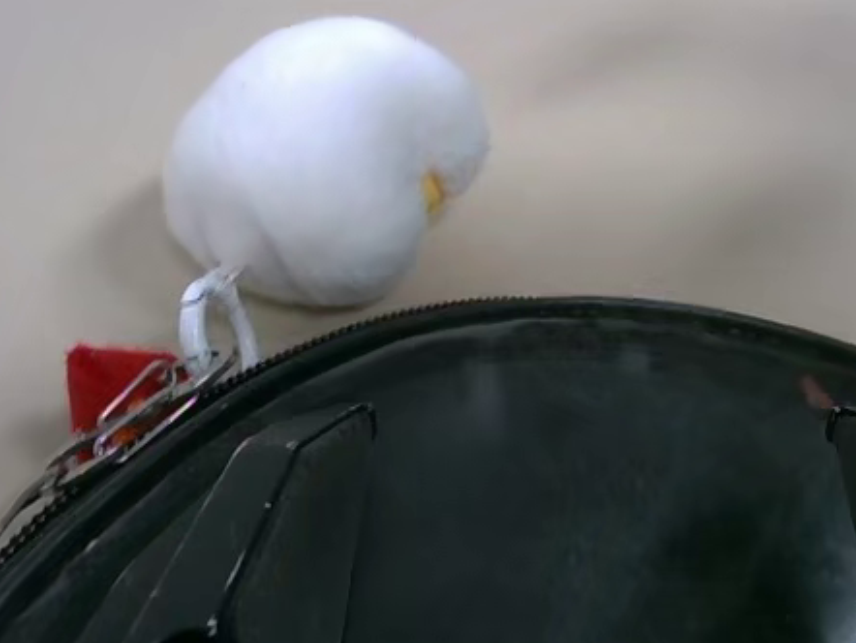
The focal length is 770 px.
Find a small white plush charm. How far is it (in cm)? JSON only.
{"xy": [322, 159], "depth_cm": 13.6}
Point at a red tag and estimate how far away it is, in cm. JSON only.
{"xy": [117, 378], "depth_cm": 12.0}
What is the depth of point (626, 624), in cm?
10.7
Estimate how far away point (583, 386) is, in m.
0.13
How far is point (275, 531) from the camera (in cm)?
6.9
